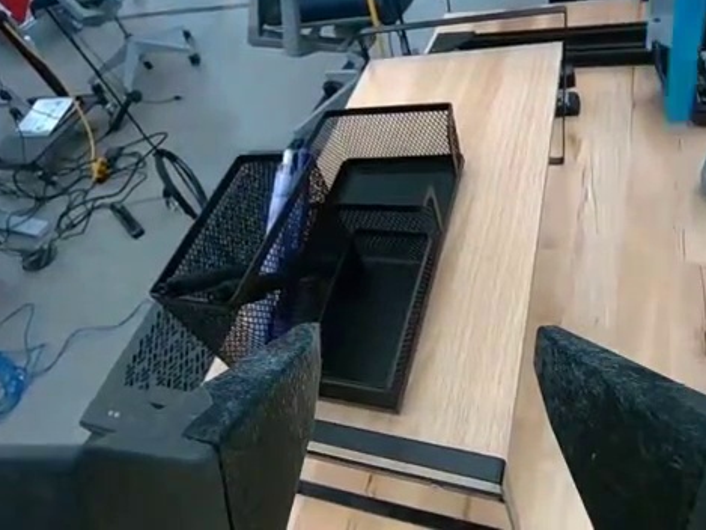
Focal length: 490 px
fingertip plane to the organizer near <353, 274>: 204 millimetres.
the organizer near <353, 274> side relative to gripper (left/right): Left.
